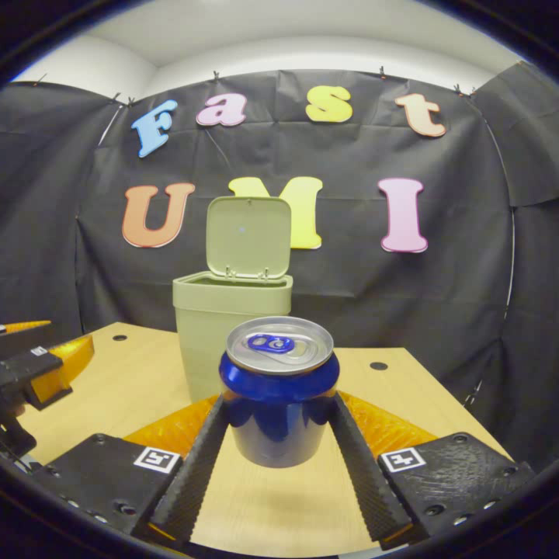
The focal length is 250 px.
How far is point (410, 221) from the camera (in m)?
0.74
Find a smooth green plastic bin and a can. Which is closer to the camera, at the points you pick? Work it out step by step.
Smooth green plastic bin: pixel (233, 293), depth ≈ 36.7 cm
Can: pixel (277, 369), depth ≈ 9.9 cm
Depths: 9.9 < 36.7
Answer: can
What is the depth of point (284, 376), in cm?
10.1
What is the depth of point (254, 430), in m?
0.11
